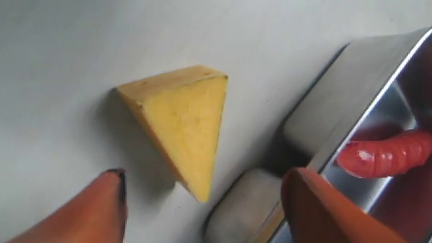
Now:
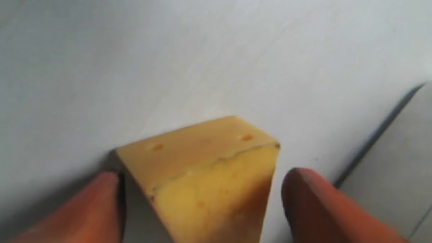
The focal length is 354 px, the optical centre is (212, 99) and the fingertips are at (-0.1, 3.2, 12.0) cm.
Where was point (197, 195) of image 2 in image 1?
[171, 107]
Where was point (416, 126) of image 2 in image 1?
[344, 72]
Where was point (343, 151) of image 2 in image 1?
[289, 94]
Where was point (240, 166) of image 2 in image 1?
[199, 90]
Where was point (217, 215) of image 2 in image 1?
[185, 122]
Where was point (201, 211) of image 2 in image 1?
[174, 118]
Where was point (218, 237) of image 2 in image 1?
[188, 138]
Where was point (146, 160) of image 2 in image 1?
[136, 89]
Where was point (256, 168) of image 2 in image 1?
[211, 92]
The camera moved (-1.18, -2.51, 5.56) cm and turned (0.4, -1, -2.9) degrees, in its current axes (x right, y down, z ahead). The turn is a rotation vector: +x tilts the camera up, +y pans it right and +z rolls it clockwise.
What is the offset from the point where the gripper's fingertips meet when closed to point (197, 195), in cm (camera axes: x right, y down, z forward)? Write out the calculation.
Match in image 1: (171, 107)
Lens distortion: small
Corrected for the turn = (171, 107) rotated by (-0.4, 1, 2.9) degrees = (177, 108)
Parallax in y = 108 - 195 = -87 px
Pixels from centre = 108 - 99 = 9 px
Depth = (focal length · move down - pixels from centre · move ahead) / parallax = (354 · (-2.51) - 9 · 5.56) / (-87) = (-888.54 - 50.04) / (-87) = -938.58 / (-87) = 10.8 cm
Right of the camera = (x - centre x) · depth / focal length = (197 - 212) · 10.8 / 354 = -0.5 cm
Down from the camera = (y - centre y) · depth / focal length = (195 - 99) · 10.8 / 354 = 2.9 cm
From the fingertips = (right, down, depth) - fingertips = (-0.5, 2.9, 10.8) - (-0.1, 3.2, 12.0) = (-0.4, -0.3, -1.2) cm
If I closed now, would that point be between the fingertips? yes
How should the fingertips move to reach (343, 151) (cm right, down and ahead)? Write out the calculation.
Match in image 1: (289, 94)
Lens distortion: small
Corrected for the turn = (289, 94) rotated by (-0.4, 1, 2.9) degrees = (296, 101)
Parallax in y = 101 - 151 = -50 px
Pixels from centre = 101 - 99 = 2 px
Depth = (focal length · move down - pixels from centre · move ahead) / parallax = (354 · (-2.51) - 2 · 5.56) / (-50) = (-888.54 - 11.12) / (-50) = -899.66 / (-50) = 18.0 cm
Right of the camera = (x - centre x) · depth / focal length = (343 - 212) · 18.0 / 354 = 6.7 cm
Down from the camera = (y - centre y) · depth / focal length = (151 - 99) · 18.0 / 354 = 2.6 cm
From the fingertips = (right, down, depth) - fingertips = (6.7, 2.6, 18.0) - (-0.1, 3.2, 12.0) = (6.8, -0.6, 6.0) cm
If I closed now, would that point be between the fingertips? no
